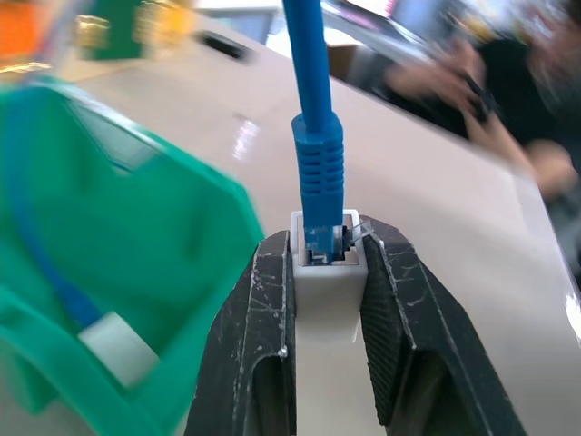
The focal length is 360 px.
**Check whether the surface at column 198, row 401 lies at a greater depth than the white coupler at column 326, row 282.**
nope

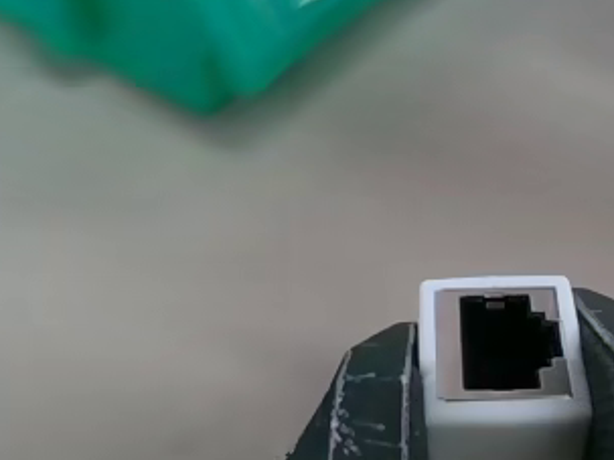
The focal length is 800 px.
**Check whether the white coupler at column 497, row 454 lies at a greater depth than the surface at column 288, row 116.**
nope

